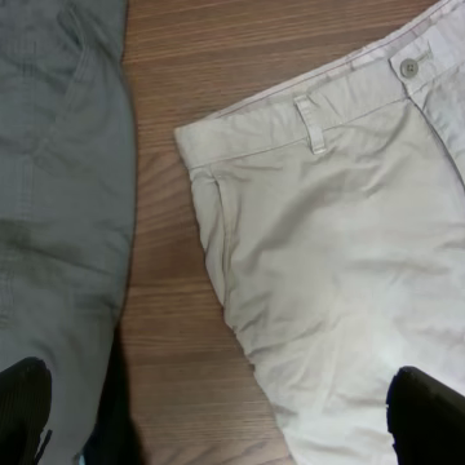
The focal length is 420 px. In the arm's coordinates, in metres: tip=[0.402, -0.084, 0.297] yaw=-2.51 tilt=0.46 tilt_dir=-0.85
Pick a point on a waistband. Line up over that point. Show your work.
Waistband: pixel (350, 84)
Spot straight below the gripper: (235, 269)
Gap right in the picture ~ 0.106 m
Gap up in the picture ~ 0.175 m
Picture right, in the arm's axes = (cos(yaw), sin(yaw)) = (cos(-2.51), sin(-2.51)) = (-0.807, -0.590)
Picture up, in the arm's axes = (-sin(yaw), cos(yaw)) = (0.590, -0.807)
Move = gap right * picture right + gap up * picture up = 0.106 * (-0.807, -0.590) + 0.175 * (0.590, -0.807) = (0.018, -0.204) m
New position = tip + move = (0.402, -0.084) + (0.018, -0.204) = (0.420, -0.288) m
Distance to move = sqrt(0.018**2 + (-0.204)**2) = 0.205 m
Lined up before the move (within 0.02 m)? 0.205 >= 0.02, so no
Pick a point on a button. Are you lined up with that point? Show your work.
Button: pixel (408, 67)
Spot straight below the gripper: (235, 269)
Gap right in the picture ~ 0.159 m
Gap up in the picture ~ 0.191 m
Picture right, in the arm's axes = (cos(yaw), sin(yaw)) = (cos(-2.51), sin(-2.51)) = (-0.807, -0.590)
Picture up, in the arm's axes = (-sin(yaw), cos(yaw)) = (0.590, -0.807)
Move = gap right * picture right + gap up * picture up = 0.159 * (-0.807, -0.590) + 0.191 * (0.590, -0.807) = (-0.016, -0.248) m
New position = tip + move = (0.402, -0.084) + (-0.016, -0.248) = (0.386, -0.332) m
Distance to move = sqrt((-0.016)**2 + (-0.248)**2) = 0.249 m
Lined up (within 0.02 m)? 0.249 >= 0.02, so no
